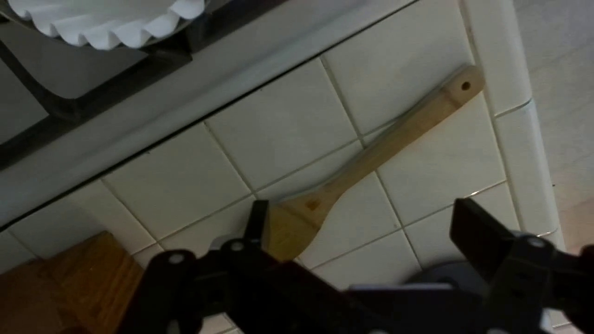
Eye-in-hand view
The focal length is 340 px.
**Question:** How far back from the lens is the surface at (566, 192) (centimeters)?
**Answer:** 113.1 cm

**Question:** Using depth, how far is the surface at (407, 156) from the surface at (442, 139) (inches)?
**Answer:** 1.4 in

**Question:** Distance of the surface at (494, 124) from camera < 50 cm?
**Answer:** yes

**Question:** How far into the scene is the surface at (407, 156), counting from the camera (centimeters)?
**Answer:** 31.9 cm

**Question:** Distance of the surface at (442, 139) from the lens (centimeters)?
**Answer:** 31.4 cm

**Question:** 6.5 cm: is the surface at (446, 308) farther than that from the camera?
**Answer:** yes

